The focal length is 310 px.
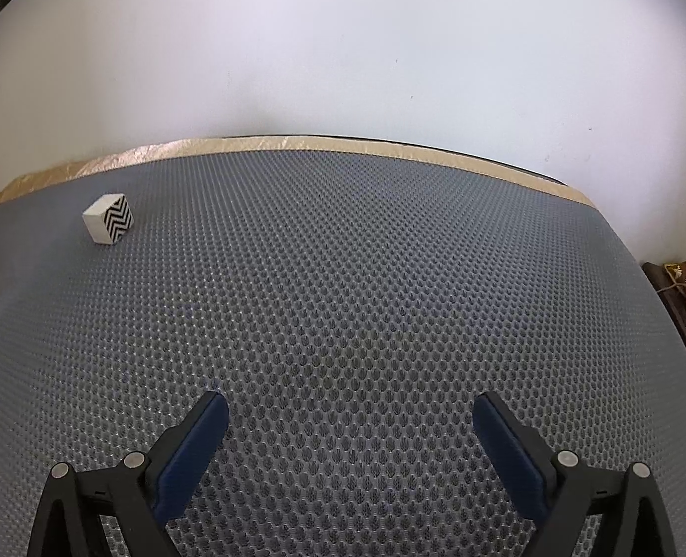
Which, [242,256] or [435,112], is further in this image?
[435,112]

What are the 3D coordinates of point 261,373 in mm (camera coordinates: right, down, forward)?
(-38, 44, 135)

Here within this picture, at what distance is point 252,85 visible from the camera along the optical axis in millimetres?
328

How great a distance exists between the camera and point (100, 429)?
3.99 inches

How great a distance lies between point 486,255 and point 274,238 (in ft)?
0.494

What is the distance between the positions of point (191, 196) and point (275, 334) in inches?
6.71

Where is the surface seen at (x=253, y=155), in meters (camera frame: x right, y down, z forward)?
(-0.095, -0.133, 0.305)

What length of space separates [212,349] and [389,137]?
35.3cm

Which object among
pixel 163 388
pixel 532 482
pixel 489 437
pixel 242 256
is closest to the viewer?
pixel 532 482

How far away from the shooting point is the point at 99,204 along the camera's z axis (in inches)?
7.40

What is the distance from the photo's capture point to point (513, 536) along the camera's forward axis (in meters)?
0.081

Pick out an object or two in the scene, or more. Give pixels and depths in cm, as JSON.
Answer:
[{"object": "grey mat", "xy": [353, 293], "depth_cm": 17.2}, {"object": "tan strip", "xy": [303, 144], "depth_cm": 32.6}]

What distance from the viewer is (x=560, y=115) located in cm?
32.9

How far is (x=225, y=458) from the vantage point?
0.345ft

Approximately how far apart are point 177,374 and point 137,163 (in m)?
0.321

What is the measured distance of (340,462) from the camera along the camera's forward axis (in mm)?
108

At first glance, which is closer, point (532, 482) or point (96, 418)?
point (532, 482)

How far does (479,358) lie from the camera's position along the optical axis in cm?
14.9
